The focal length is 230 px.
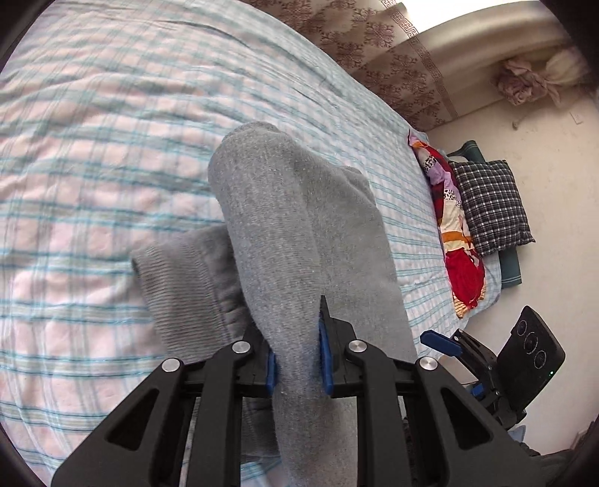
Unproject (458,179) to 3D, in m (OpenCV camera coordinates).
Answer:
(0.707, -0.292, 0.798)

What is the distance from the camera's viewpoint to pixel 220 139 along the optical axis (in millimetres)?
197

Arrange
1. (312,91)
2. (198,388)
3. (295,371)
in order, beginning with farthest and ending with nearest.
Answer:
(312,91) > (295,371) > (198,388)

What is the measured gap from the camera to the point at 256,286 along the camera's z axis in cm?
9.4

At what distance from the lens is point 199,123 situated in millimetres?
184

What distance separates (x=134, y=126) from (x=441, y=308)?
0.66 meters

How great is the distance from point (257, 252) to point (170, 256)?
0.07 meters

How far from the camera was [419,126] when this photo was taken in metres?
1.12

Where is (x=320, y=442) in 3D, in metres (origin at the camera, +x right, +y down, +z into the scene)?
(0.011, 0.092, 0.079)

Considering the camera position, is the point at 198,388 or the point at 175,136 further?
the point at 175,136

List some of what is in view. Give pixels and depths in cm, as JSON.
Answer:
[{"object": "checked pillow", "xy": [490, 206], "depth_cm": 69.9}, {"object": "pants", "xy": [300, 244], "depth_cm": 10.5}, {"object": "colourful blanket", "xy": [457, 240], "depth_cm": 62.6}]

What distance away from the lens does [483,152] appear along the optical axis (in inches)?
34.61

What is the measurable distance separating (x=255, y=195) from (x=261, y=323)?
5.6 cm

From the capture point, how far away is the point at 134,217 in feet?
0.43

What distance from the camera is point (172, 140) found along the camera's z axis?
161 mm

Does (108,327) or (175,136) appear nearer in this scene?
(108,327)

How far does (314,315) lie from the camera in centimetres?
9.6
